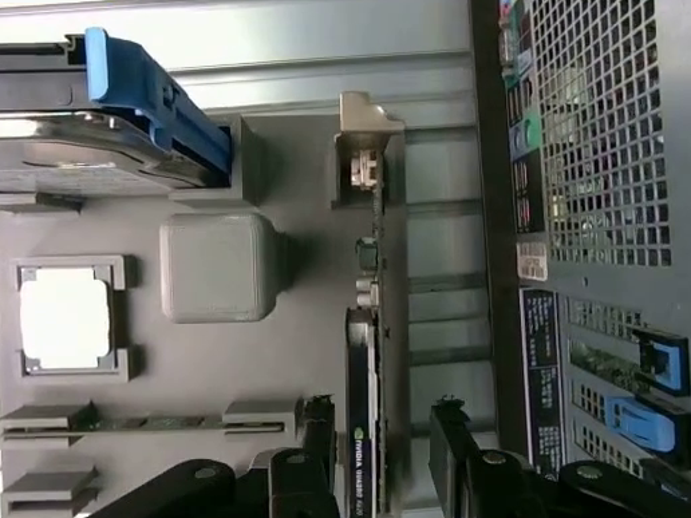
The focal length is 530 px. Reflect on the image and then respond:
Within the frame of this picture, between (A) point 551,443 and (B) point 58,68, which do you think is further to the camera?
(A) point 551,443

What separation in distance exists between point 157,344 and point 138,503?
0.200 meters

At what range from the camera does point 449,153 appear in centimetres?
28.1

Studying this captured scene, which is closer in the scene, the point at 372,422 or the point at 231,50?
the point at 372,422

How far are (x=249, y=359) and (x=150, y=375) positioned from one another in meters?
0.053

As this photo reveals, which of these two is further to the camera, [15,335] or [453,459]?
[15,335]

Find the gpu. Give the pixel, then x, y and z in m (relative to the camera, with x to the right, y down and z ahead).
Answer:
(376, 287), at (0.012, 0.011, 0.200)

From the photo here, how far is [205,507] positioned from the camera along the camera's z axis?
9.5 centimetres

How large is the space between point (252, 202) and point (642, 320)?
178mm

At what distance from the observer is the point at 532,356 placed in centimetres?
26.8

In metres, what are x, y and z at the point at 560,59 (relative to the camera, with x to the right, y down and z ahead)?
(0.083, -0.077, 0.201)

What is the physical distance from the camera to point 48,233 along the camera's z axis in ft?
0.909

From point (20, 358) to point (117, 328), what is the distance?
0.160 feet

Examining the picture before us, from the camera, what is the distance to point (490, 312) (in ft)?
0.884

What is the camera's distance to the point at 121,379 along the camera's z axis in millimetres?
267

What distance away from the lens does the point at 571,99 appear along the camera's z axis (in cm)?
19.4

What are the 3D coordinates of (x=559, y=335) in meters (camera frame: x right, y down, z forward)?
(0.110, 0.039, 0.267)

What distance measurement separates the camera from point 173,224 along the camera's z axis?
13.9 centimetres
